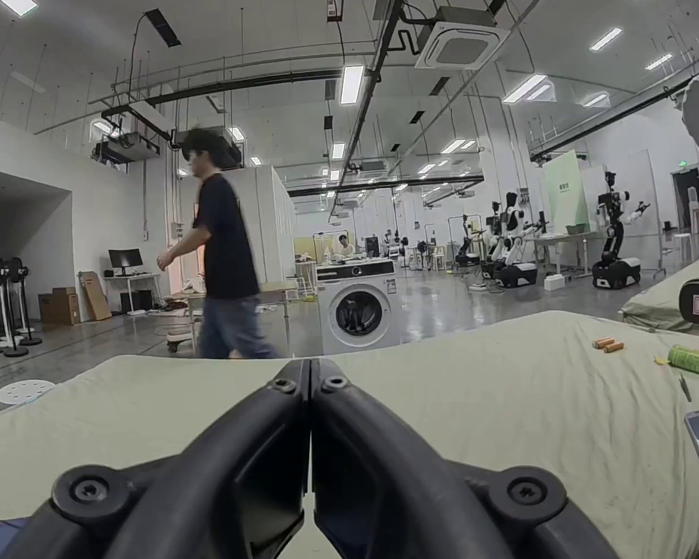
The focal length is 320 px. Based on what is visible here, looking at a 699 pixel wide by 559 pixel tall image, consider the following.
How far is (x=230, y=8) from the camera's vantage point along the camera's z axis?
12.246 feet

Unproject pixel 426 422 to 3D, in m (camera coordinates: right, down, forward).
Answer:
(0.176, 0.324, 0.662)

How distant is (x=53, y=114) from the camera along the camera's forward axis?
4891 mm

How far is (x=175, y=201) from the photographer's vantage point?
6.440 meters

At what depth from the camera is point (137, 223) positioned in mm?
5894

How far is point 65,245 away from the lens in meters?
3.927

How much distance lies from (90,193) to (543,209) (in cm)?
995.1

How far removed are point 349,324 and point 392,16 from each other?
3.460 metres

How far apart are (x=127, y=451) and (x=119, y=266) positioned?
19.480ft

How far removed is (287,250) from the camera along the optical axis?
770.3cm

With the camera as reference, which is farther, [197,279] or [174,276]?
[174,276]

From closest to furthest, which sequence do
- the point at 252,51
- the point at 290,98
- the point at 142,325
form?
the point at 142,325, the point at 252,51, the point at 290,98

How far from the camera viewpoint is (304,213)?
8.646m

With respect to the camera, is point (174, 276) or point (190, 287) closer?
point (190, 287)

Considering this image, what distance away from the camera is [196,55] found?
484.1cm

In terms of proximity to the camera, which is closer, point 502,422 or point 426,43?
point 502,422

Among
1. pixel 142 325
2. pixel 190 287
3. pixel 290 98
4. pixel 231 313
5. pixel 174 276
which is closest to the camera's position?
pixel 231 313

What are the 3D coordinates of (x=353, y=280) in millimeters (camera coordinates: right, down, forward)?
(29, 9, 2316)

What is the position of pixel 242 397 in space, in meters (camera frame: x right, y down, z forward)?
(-0.295, 0.348, 0.841)

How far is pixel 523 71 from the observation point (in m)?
6.867

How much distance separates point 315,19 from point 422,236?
622.0 cm

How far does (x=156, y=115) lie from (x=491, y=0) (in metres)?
6.616

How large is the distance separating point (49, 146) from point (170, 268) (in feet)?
11.828
